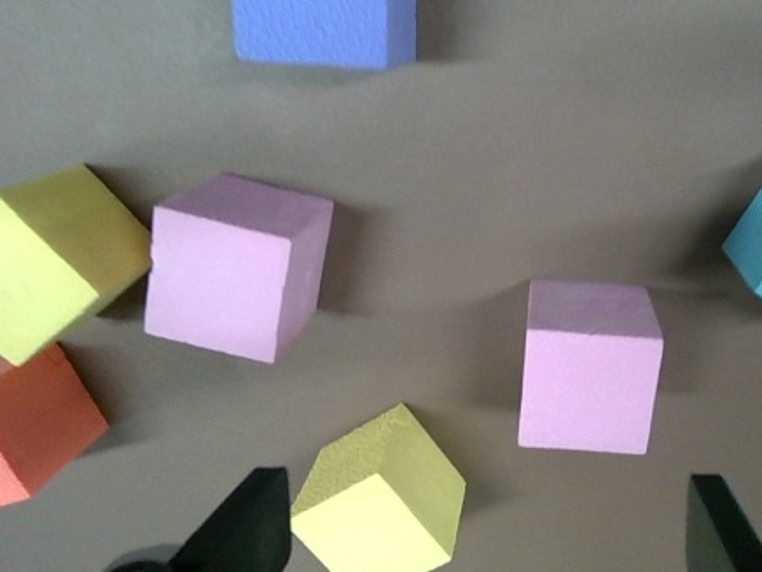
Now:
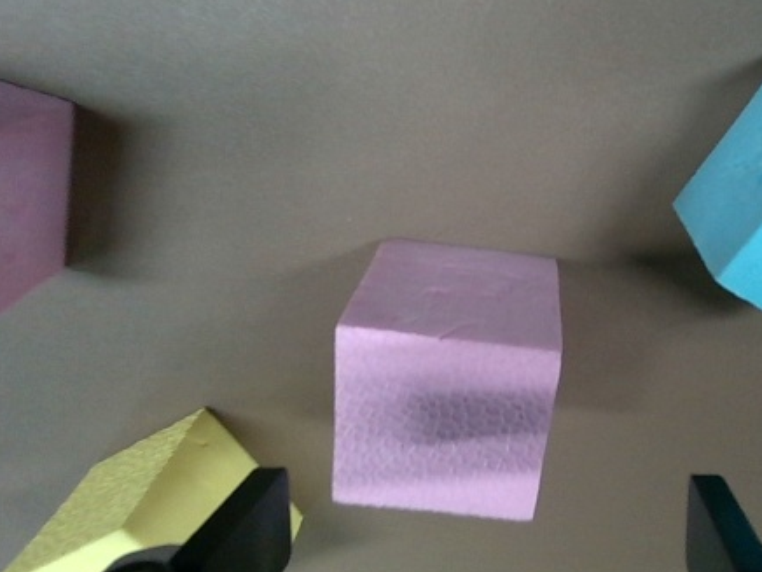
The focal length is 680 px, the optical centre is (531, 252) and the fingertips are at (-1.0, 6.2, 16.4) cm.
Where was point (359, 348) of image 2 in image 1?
[539, 343]
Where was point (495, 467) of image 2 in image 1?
[622, 418]
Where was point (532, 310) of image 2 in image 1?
[639, 317]
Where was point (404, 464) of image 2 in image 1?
[565, 418]
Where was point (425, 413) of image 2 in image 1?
[579, 383]
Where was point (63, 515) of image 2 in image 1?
[316, 476]
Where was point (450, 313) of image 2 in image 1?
[590, 321]
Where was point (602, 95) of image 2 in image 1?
[672, 180]
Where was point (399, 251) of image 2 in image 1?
[544, 285]
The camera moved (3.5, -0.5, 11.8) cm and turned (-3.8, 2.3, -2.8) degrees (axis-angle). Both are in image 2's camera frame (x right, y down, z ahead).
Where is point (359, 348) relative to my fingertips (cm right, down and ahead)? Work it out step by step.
Match in image 1: (539, 343)
Lens distortion: small
Without the rotation = (539, 343) rotated by (3.8, -2.3, 2.8) degrees = (508, 297)
Parallax in x = 508 - 359 = 149 px
Pixels from centre = 508 - 531 = -23 px
Depth = (focal length · move right - pixels from centre · move ahead) / parallax = (680 · 3.5 - (-23) · 11.8) / 149 = (2380 - (-271.4)) / 149 = 2651.4 / 149 = 17.8 cm
Right of the camera = (x - centre x) · depth / focal length = (359 - 531) · 17.8 / 680 = -4.5 cm
Down from the camera = (y - centre y) · depth / focal length = (348 - 252) · 17.8 / 680 = 2.5 cm
From the fingertips = (right, down, depth) - fingertips = (-4.5, 2.5, 17.8) - (-1.0, 6.2, 16.4) = (-3.5, -3.7, 1.4) cm
Would the fingertips close on that exact spot? no
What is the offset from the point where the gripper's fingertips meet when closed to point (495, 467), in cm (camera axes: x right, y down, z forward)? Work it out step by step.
Match in image 1: (622, 418)
Lens distortion: small
Without the rotation = (622, 418) rotated by (3.8, -2.3, 2.8) degrees = (586, 374)
Parallax in y = 374 - 467 = -93 px
Pixels from centre = 374 - 252 = 122 px
Depth = (focal length · move down - pixels from centre · move ahead) / parallax = (680 · (-0.5) - 122 · 11.8) / (-93) = (-340 - 1439.6) / (-93) = -1779.6 / (-93) = 19.1 cm
Right of the camera = (x - centre x) · depth / focal length = (495 - 531) · 19.1 / 680 = -1.0 cm
Down from the camera = (y - centre y) · depth / focal length = (467 - 252) · 19.1 / 680 = 6.0 cm
From the fingertips = (right, down, depth) - fingertips = (-1.0, 6.0, 19.1) - (-1.0, 6.2, 16.4) = (0.0, -0.2, 2.7) cm
Would the fingertips close on that exact spot? no
